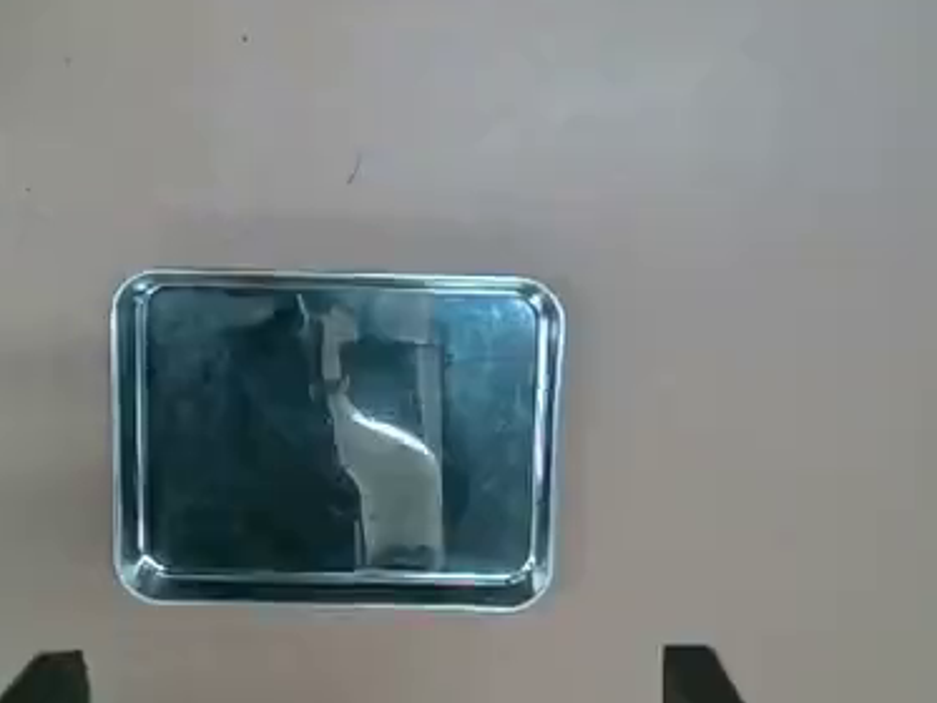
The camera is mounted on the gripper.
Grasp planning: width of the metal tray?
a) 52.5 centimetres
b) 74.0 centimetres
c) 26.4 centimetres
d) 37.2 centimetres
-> c)
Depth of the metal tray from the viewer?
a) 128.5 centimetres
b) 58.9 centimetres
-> b)
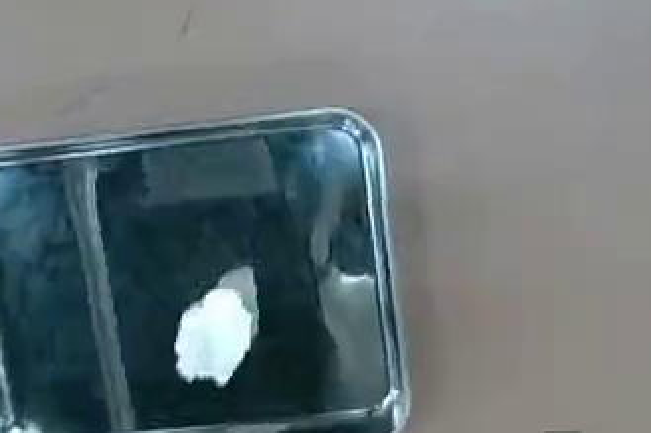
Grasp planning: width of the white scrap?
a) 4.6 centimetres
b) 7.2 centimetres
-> a)
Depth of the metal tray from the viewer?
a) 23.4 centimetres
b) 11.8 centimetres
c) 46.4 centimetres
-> c)
